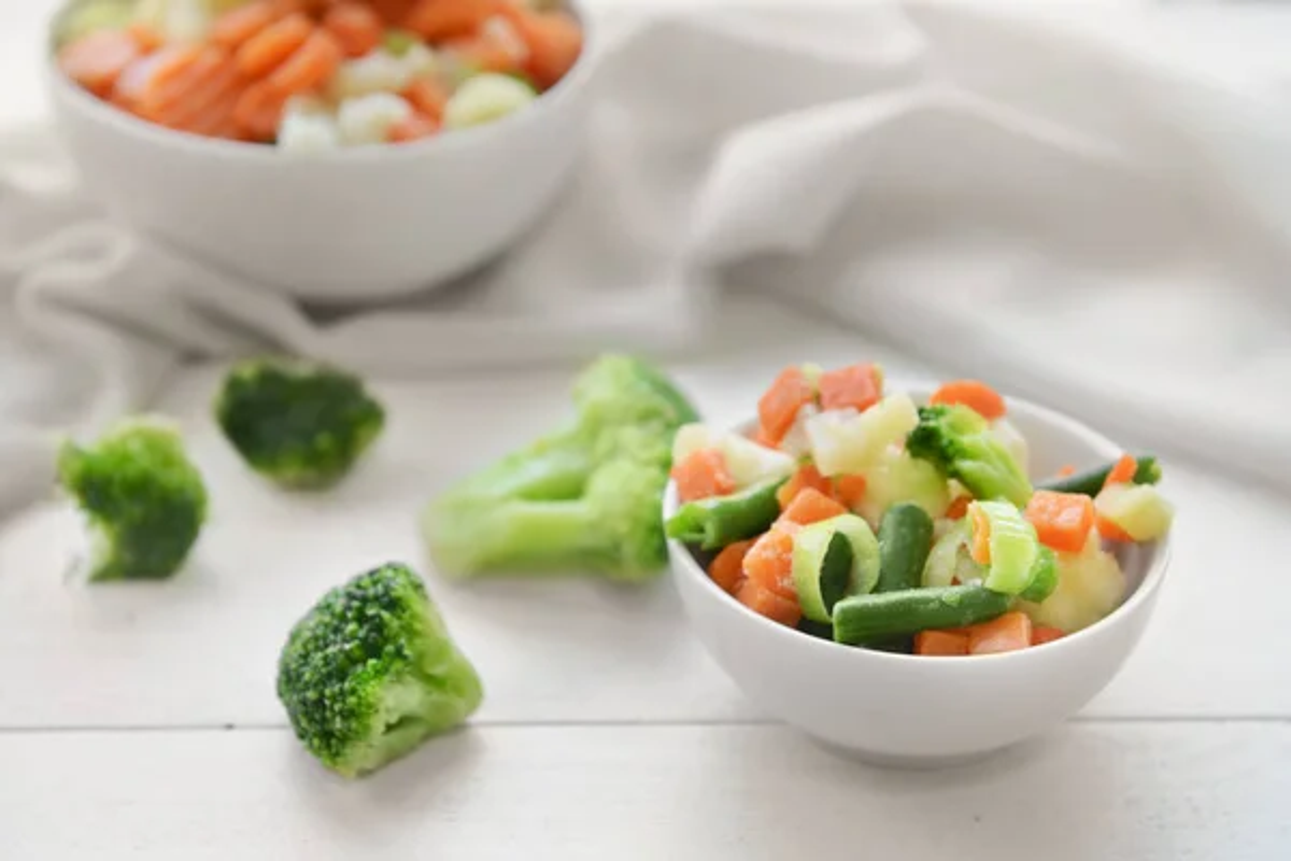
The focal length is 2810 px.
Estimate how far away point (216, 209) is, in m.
0.691
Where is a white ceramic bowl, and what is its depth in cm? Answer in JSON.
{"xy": [928, 685], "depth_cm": 53.1}
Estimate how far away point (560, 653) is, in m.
0.605
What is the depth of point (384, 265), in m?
0.710
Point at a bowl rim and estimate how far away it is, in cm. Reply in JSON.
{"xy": [973, 659], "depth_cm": 52.8}
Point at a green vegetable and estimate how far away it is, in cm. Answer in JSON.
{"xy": [573, 487], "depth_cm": 64.5}
